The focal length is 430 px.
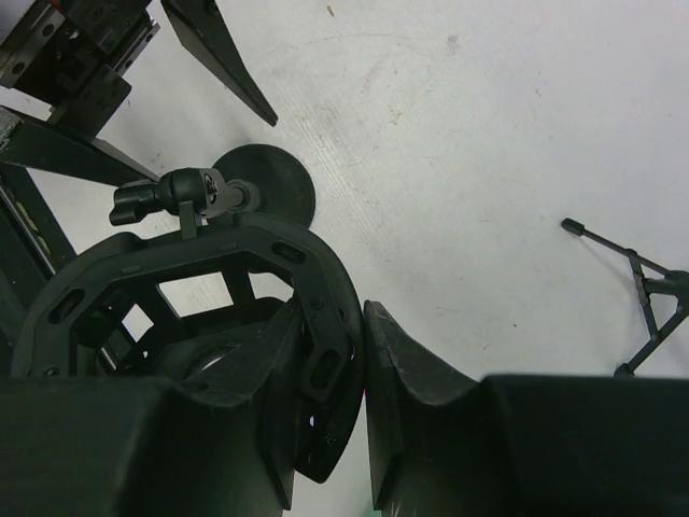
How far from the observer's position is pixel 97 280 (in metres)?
0.136

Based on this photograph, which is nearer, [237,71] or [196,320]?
[196,320]

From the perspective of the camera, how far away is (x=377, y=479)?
9.8 centimetres

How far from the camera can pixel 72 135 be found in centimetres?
20.4

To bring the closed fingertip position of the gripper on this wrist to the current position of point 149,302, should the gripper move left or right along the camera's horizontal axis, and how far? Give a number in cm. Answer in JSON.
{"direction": "left", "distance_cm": 6.3}

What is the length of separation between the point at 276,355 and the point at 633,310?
48.2cm

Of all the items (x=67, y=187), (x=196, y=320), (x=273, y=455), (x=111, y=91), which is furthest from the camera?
(x=67, y=187)

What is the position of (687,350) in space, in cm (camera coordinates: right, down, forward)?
(37.0, 10.0, 44.9)

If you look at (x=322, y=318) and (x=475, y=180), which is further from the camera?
(x=475, y=180)

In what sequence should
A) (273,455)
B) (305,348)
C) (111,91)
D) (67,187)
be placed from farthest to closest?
(67,187), (111,91), (305,348), (273,455)

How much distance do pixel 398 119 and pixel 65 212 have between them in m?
0.350

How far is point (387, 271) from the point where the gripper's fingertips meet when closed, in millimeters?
290

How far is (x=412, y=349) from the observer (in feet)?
0.320

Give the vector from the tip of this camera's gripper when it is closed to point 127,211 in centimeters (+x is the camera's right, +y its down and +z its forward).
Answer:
(-7.4, -3.5, 0.2)

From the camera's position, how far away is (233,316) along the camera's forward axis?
0.153 meters

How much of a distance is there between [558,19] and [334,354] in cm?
47.6

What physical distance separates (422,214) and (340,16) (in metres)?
0.219

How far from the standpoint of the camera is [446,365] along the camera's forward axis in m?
0.088

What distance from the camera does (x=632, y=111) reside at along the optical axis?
0.444m

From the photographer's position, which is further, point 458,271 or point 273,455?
point 458,271

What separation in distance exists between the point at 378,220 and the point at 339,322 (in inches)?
12.30

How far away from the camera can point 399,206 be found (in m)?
0.435

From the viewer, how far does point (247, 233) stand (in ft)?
0.471

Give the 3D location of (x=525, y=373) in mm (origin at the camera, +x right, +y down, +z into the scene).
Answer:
(192, 122, 441)

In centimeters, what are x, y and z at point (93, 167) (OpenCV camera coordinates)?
(-12.7, -4.6, 21.4)

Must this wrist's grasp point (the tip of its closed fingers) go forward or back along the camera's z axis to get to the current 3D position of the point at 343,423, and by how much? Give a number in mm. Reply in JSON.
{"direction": "back", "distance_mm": 23}

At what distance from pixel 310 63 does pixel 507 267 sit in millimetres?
292
